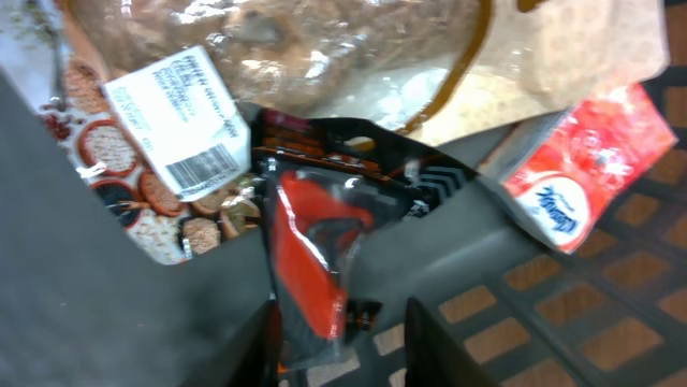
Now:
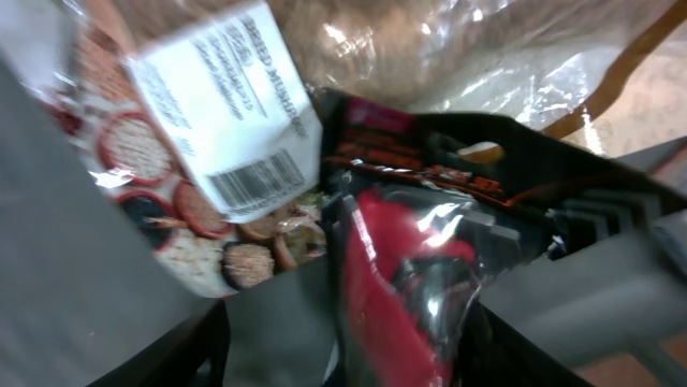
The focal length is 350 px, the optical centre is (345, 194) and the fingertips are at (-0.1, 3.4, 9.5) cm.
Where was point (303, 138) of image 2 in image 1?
[234, 135]
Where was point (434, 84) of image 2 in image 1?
[322, 96]
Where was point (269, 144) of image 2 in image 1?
[210, 139]
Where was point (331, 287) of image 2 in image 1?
[265, 247]
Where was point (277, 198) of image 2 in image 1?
[219, 180]
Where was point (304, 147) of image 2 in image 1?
[235, 142]
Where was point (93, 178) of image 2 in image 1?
[77, 172]
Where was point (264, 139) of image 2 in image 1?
[205, 136]
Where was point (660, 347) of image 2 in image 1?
[501, 278]
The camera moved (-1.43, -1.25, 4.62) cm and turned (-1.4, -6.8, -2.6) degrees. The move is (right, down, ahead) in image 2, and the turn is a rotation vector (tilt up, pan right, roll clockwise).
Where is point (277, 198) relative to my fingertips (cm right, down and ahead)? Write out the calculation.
In image 1: (219, 180)
Lens distortion: small
With the camera's turn undone = (219, 180) rotated by (1.4, 6.8, 2.6) degrees = (265, 167)
Shift in y = 167 - 198 = -31 px
Pixels from centre = 167 - 194 = -27 px
Depth = (focal length × move down - pixels from centre × move ahead) / shift = (350 × (-1.25) - (-27) × 4.62) / (-31) = (-437.5 - (-124.74)) / (-31) = -312.76 / (-31) = 10.1 cm
Right of the camera = (x - centre x) × depth / focal length = (277 - 345) × 10.1 / 350 = -2.0 cm
Down from the camera = (y - centre y) × depth / focal length = (198 - 194) × 10.1 / 350 = 0.1 cm
From the fingertips = (right, down, depth) - fingertips = (-2.0, 0.1, 10.1) - (-0.1, 3.4, 9.5) = (-1.9, -3.3, 0.6) cm
Between the fingers? no
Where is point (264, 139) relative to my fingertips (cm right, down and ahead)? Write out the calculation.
In image 1: (205, 136)
Lens distortion: small, but the parallax is too slight for a reliable depth
Depth by eye ≈ 10.5 cm
Right of the camera = (x - centre x) × depth / focal length = (264 - 345) × 10.5 / 350 = -2.4 cm
Down from the camera = (y - centre y) × depth / focal length = (139 - 194) × 10.5 / 350 = -1.6 cm
From the fingertips = (right, down, depth) - fingertips = (-2.4, -1.6, 10.5) - (-0.1, 3.4, 9.5) = (-2.3, -5.0, 1.0) cm
Between the fingers? no
